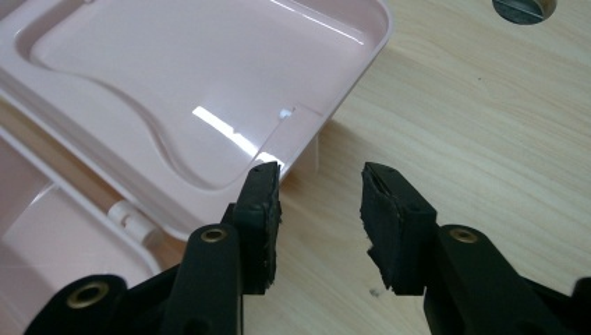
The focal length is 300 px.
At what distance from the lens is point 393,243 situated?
77 mm

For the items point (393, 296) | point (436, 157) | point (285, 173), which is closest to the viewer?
point (285, 173)

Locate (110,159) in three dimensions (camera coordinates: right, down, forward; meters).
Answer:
(-0.088, -0.003, 0.144)

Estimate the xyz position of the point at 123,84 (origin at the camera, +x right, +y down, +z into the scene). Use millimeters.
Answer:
(-100, -48, 175)

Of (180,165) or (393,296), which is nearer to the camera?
(180,165)

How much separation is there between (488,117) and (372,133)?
0.296 ft

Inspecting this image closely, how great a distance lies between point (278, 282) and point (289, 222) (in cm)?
4.5

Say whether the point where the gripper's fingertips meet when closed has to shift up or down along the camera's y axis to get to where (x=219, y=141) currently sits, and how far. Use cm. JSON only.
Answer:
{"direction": "up", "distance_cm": 2.0}

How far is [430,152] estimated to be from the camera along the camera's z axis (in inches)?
9.31

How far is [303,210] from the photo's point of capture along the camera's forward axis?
238 mm

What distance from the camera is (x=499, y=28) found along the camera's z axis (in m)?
0.256

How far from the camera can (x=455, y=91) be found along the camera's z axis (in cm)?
24.6

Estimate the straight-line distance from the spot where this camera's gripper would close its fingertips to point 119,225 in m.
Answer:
0.077

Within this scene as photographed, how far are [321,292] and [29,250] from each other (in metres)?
0.248

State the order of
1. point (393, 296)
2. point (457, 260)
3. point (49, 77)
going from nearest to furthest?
point (457, 260) < point (49, 77) < point (393, 296)

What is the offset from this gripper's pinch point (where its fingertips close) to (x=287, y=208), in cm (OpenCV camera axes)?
(-1.4, 2.6, 12.7)

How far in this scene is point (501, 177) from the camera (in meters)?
0.224

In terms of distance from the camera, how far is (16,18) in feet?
0.610

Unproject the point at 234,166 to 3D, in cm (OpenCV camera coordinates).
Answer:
(-3.0, 0.0, 15.1)

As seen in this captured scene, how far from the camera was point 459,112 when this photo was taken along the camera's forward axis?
0.792 feet

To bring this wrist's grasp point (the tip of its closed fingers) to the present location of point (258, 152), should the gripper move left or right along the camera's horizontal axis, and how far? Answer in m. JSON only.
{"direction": "left", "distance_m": 0.027}

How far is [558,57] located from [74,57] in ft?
1.157

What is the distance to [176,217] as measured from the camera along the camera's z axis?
0.130 meters

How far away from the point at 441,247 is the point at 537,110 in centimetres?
23.6

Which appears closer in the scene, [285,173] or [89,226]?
[285,173]

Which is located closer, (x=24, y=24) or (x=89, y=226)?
(x=24, y=24)
